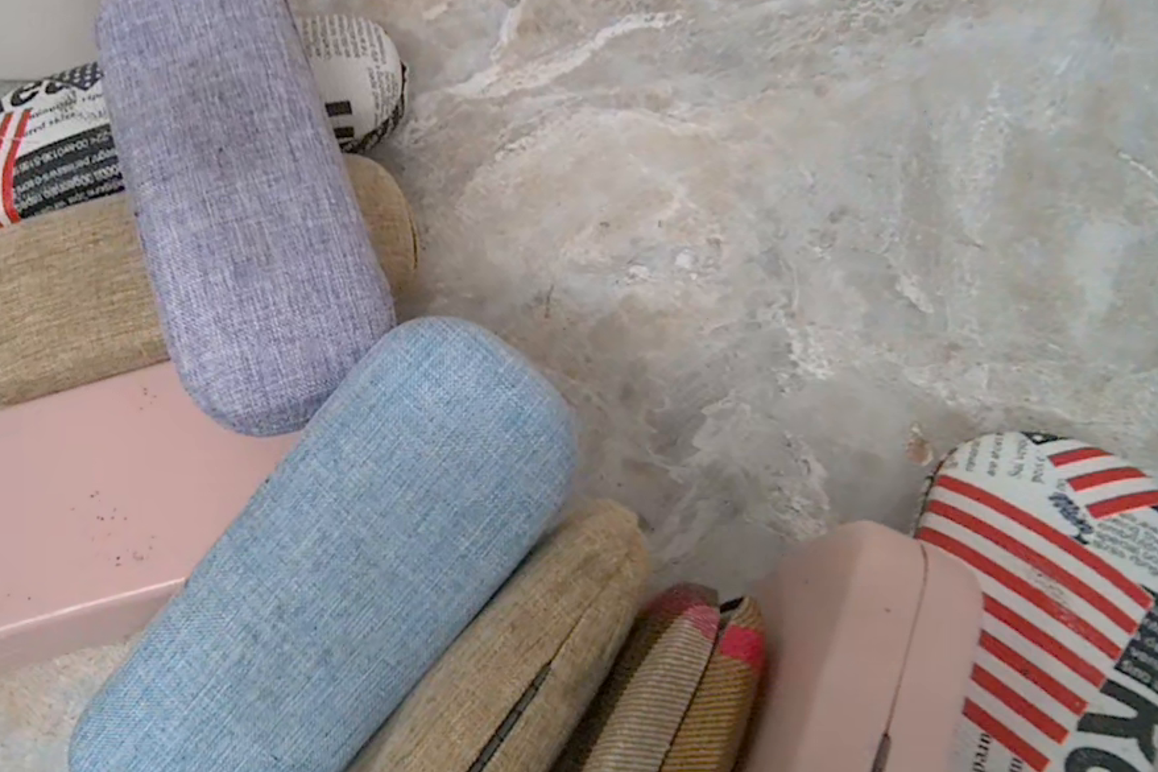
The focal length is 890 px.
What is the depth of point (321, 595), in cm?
21.5
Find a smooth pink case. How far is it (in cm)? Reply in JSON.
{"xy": [24, 528], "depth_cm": 26.3}
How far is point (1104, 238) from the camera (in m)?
0.29
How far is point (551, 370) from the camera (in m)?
0.30
